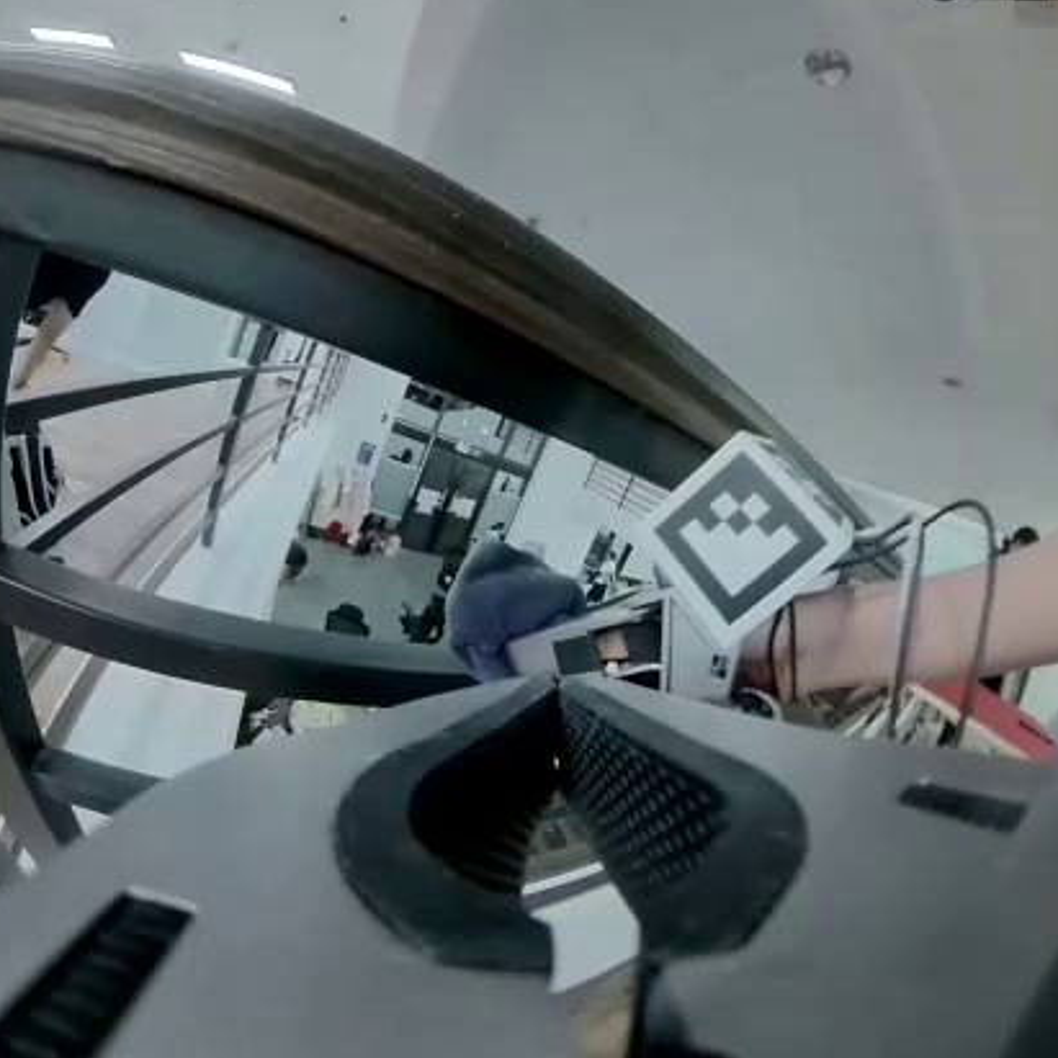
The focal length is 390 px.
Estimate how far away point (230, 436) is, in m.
1.139
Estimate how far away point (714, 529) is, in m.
0.157
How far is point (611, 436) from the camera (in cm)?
23.2
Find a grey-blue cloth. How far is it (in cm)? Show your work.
Location: (503, 598)
Edge pixels: (456, 653), (544, 566)
Size in pixels = √((544 − 456)² + (653 − 566)²) = 124 px
Actual size ≈ 7.8 cm
Depth = focal length × actual size / size in pixels = 390 × 7.8 / 124 = 24.5 cm
